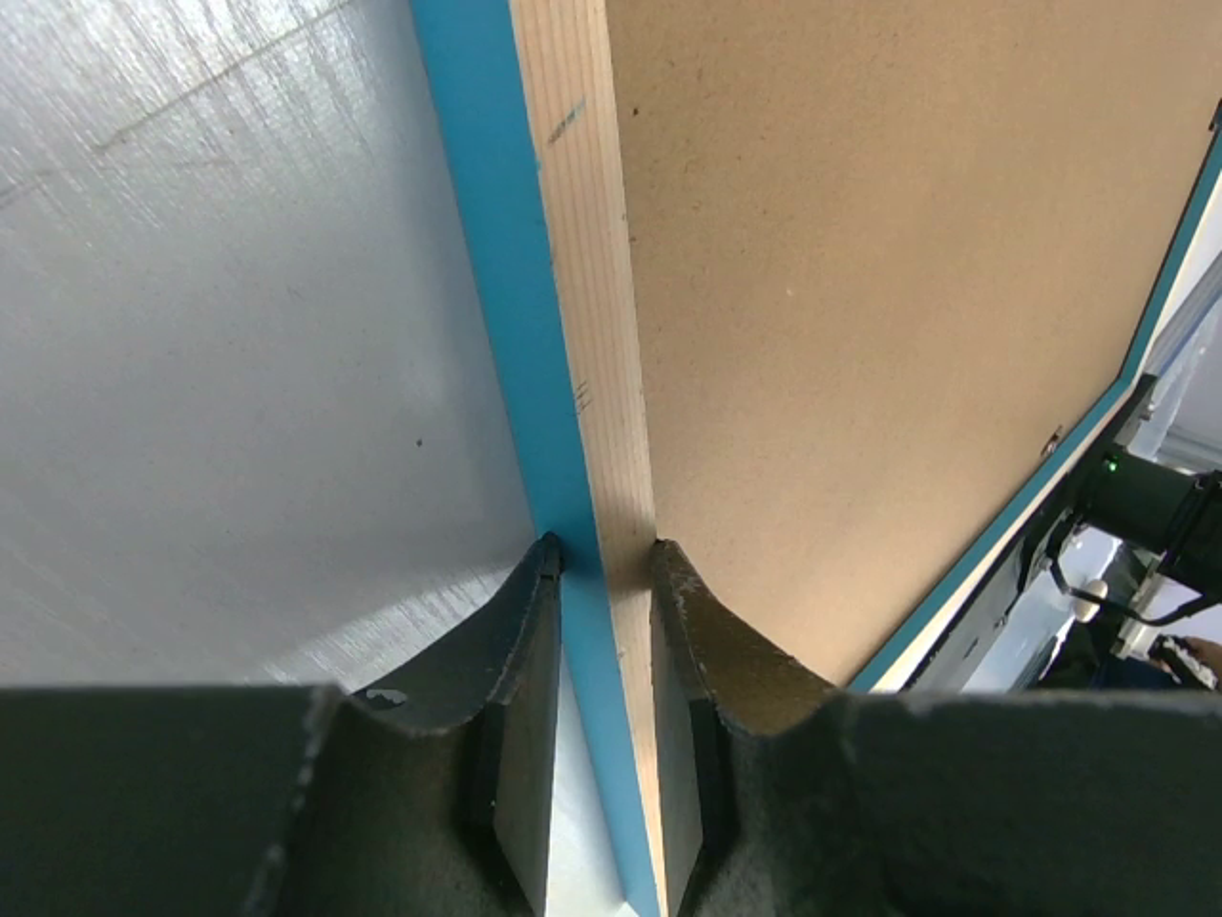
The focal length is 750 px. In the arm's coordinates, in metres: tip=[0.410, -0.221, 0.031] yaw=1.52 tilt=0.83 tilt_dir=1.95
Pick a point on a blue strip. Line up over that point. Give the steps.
Blue strip: at (468, 48)
Where the gripper would land: (607, 556)
Gap right in the image ≈ -0.022 m
Gap up in the image ≈ 0.090 m
Image right, in the arm's axes = (cos(yaw), sin(yaw)) = (cos(1.52), sin(1.52)) = (0.051, 0.999)
Image up, in the arm's axes = (-sin(yaw), cos(yaw)) = (-0.999, 0.051)
Move = gap right * image right + gap up * image up = -0.022 * (0.051, 0.999) + 0.090 * (-0.999, 0.051) = (-0.091, -0.017) m
Target = tip + move = (0.410, -0.221) + (-0.091, -0.017) = (0.319, -0.238) m
Length of the move = sqrt((-0.091)^2 + (-0.017)^2) = 0.093 m
Lined up to begin with (within 0.02 m)? 0.093 >= 0.02, so no
